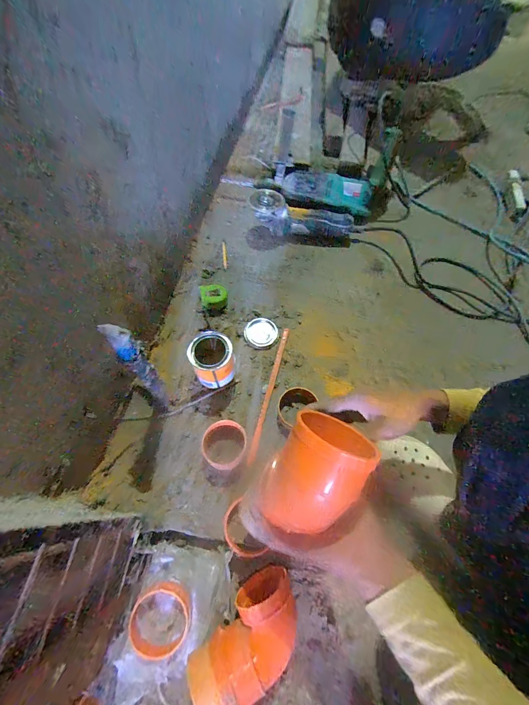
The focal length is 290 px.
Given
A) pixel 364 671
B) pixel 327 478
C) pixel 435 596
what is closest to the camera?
pixel 435 596

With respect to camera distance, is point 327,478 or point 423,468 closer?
point 327,478

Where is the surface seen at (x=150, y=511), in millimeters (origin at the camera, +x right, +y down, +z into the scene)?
(-199, 277, 502)

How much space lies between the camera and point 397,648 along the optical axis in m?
0.253

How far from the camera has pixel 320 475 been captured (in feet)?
1.172

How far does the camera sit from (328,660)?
0.452m

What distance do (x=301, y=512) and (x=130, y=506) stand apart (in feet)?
1.093

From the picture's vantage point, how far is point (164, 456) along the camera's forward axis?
21.97 inches

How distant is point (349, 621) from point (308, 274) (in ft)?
2.118

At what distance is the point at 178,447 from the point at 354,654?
1.438 feet

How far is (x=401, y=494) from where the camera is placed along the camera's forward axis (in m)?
0.488

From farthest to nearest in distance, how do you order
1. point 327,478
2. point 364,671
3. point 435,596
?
point 364,671
point 327,478
point 435,596

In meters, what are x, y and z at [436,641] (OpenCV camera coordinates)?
(0.143, 0.241, 0.240)

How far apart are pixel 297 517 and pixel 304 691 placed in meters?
0.345

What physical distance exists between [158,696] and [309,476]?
42.5cm

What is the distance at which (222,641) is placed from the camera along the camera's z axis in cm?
40.9

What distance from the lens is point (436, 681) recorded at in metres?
0.230

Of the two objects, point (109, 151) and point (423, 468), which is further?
point (423, 468)

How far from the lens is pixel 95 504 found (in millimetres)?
473

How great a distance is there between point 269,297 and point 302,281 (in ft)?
0.286

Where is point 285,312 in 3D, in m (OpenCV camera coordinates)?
(0.051, -0.099, 0.705)

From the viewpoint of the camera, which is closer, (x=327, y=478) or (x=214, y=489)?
(x=327, y=478)

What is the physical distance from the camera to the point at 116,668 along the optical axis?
0.423 m
